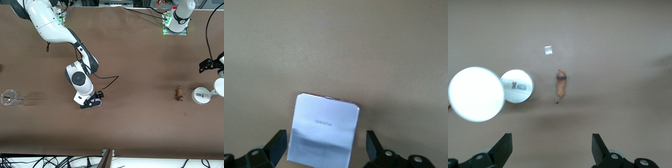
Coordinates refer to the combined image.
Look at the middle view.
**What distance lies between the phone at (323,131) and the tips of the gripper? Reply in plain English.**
From the end effector fingertips to the phone at (323,131) it is 0.4 inches.

